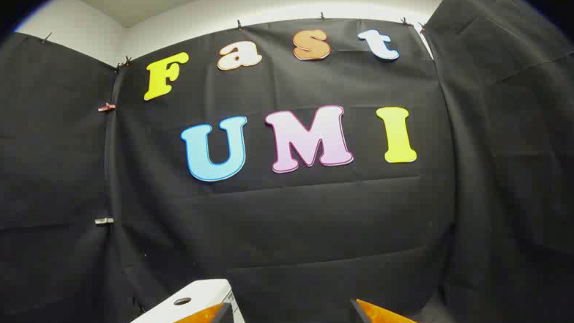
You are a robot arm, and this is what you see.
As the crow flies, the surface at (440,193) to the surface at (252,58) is 1.134 m.
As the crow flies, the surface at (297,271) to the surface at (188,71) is 1.240 m.
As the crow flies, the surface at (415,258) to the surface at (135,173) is 1.326 m.
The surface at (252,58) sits 1.121 m from the camera.
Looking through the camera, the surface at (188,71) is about 1.139 m away.
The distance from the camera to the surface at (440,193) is 0.862 m.
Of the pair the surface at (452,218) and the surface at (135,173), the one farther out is the surface at (135,173).
